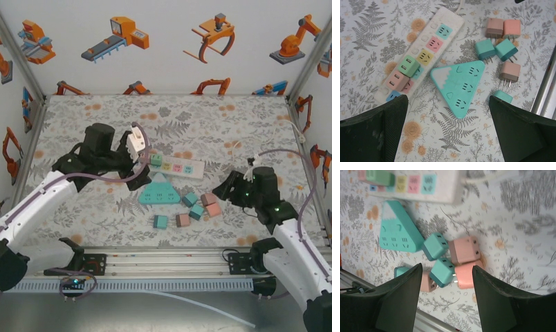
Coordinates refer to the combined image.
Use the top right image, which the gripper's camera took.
How far is the green plug at column 408, row 66 from where the fingertips are? Answer in a sentence.
The gap from the gripper tips to the green plug at column 408, row 66 is around 16.9 centimetres.
Robot self-check: advance 19 centimetres in gripper direction; still short of the pink plug at column 396, row 81?
No.
Camera view: the pink plug at column 396, row 81 left or right of the gripper? Answer in a sentence.
From the hand's current position, the pink plug at column 396, row 81 is to the left.
How far is the fingertip position from the power strip at column 428, row 43? Answer in a sentence.
The gap between the jaw tips and the power strip at column 428, row 43 is about 22.8 centimetres.
